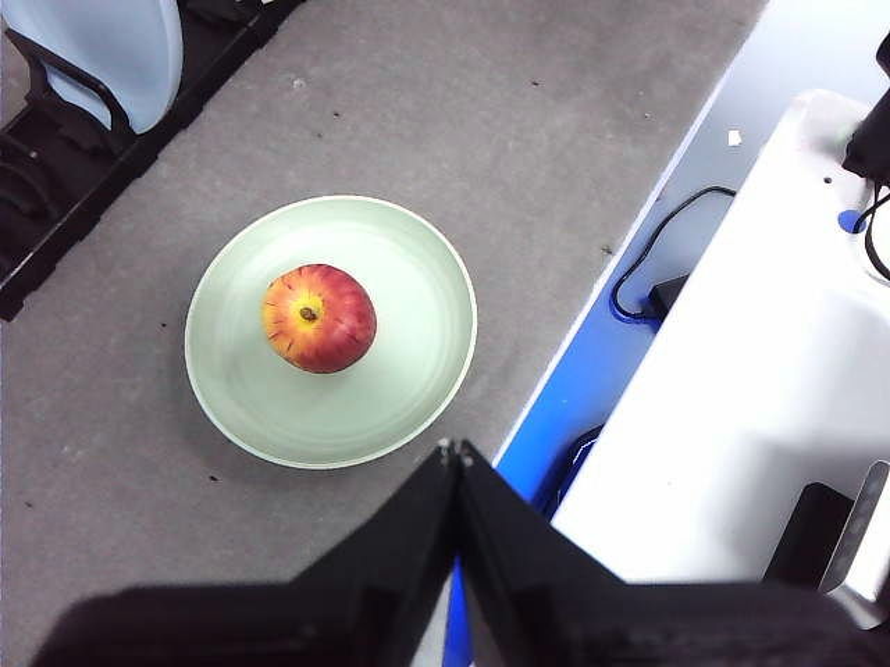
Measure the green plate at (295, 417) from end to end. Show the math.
Actual size ≈ 20.0 cm
Endpoints: (185, 332), (476, 332)
Size in pixels = 476 - 185 = 291 px
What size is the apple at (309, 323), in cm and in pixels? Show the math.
Actual size ≈ 6.8 cm
Endpoints: (270, 343), (367, 294)
Size in pixels = sqrt((367 - 270)^2 + (343 - 294)^2) = 109 px
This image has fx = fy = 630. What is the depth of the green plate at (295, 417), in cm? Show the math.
Distance = focal length * actual size / size in pixels = 630 * 20.0 / 291 = 43.3 cm
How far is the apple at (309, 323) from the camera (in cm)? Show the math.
Distance = focal length * actual size / size in pixels = 630 * 6.8 / 109 = 39.3 cm
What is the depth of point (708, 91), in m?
0.512
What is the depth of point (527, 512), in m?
0.097
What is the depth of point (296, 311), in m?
0.389
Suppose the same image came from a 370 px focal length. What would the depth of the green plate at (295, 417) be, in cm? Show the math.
Distance = focal length * actual size / size in pixels = 370 * 20.0 / 291 = 25.4 cm
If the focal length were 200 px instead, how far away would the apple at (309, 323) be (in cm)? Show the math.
Distance = focal length * actual size / size in pixels = 200 * 6.8 / 109 = 12.5 cm
